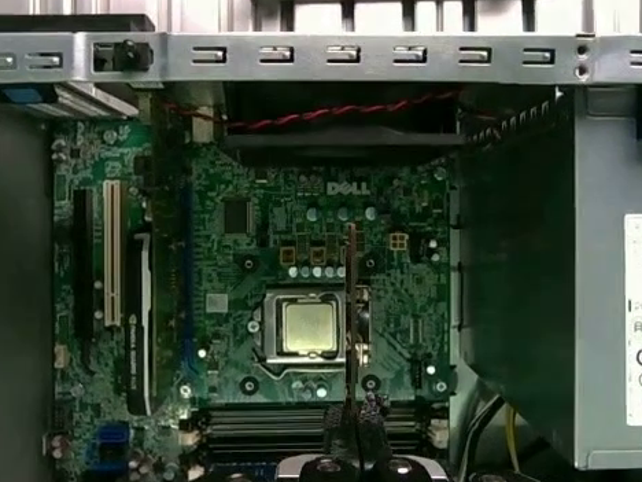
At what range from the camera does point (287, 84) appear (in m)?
0.190

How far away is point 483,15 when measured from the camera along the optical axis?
13.63 inches

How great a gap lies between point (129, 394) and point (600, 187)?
228 mm

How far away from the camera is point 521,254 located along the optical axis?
248mm

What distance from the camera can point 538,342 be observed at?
23.2 cm

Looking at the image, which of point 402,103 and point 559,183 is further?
point 559,183

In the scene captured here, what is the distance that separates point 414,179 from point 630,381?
0.172m

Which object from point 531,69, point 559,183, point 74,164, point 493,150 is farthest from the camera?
point 74,164

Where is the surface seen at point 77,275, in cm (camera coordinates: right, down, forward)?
(-14.6, 2.0, 32.7)

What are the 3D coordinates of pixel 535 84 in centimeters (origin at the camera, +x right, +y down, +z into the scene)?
(7.3, -5.3, 18.2)

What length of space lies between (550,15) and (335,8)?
14.2 cm

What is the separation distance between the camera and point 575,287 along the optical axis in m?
0.199

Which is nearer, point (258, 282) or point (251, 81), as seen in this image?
point (251, 81)

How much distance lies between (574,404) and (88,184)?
0.933 feet

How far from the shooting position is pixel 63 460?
0.333 metres

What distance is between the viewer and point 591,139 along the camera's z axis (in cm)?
19.6

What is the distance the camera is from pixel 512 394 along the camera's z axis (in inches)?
10.40

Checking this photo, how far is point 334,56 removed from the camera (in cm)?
17.6

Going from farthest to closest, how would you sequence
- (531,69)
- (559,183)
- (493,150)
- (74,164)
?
(74,164)
(493,150)
(559,183)
(531,69)

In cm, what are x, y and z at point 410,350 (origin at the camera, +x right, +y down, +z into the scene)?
(5.6, 6.8, 34.3)

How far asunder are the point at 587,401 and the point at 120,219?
0.256 meters

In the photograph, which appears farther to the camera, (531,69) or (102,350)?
(102,350)

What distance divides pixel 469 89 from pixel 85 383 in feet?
0.922
